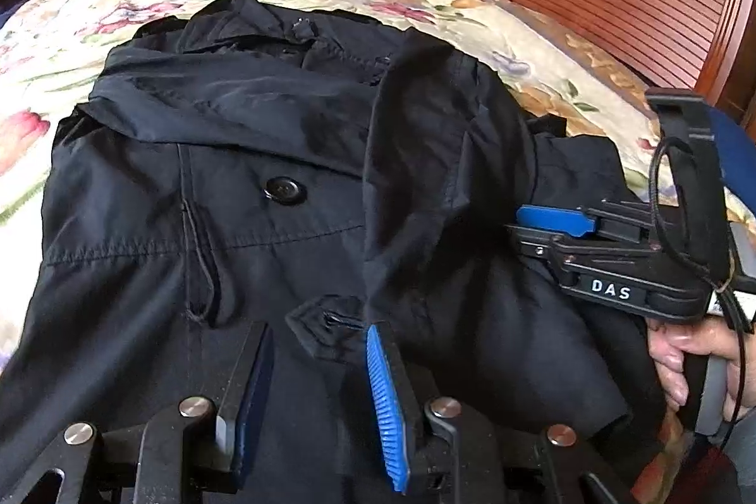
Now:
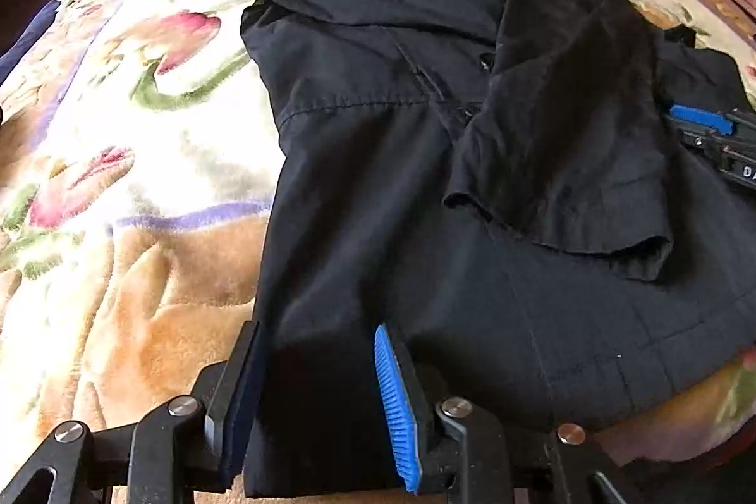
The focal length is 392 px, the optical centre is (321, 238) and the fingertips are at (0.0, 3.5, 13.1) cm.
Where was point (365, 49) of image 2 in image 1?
[141, 181]
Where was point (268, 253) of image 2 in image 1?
out of view
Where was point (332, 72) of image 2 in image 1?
[97, 212]
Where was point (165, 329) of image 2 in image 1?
out of view
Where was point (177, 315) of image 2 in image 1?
out of view
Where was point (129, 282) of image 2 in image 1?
out of view
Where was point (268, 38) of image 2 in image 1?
[64, 161]
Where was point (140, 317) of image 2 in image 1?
out of view
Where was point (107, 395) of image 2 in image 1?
out of view
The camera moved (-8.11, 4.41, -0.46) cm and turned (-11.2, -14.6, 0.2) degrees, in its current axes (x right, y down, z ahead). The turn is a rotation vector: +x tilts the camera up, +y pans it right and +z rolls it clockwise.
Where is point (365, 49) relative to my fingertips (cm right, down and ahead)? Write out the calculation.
In image 1: (141, 181)
Lens distortion: too large to triangulate
Estimated depth ≈ 22.9 cm
Right of the camera ≈ 2.8 cm
Down from the camera ≈ -12.1 cm
From the fingertips = (right, down, depth) − fingertips = (2.8, -12.1, 22.9) − (0.0, 3.5, 13.1) = (2.8, -15.6, 9.8) cm
Between the fingers? no
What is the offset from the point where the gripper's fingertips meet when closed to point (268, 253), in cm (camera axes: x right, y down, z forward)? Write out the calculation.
In image 1: out of view, so can't triangulate
Estimated depth ≈ 14.4 cm
Right of the camera = (x − centre x) × depth / focal length = (268 − 321) × 14.4 / 392 = -1.9 cm
Down from the camera = (y − centre y) × depth / focal length = (253 − 238) × 14.4 / 392 = 0.6 cm
From the fingertips = (right, down, depth) − fingertips = (-1.9, 0.6, 14.4) − (0.0, 3.5, 13.1) = (-1.9, -2.9, 1.3) cm
Between the fingers? no
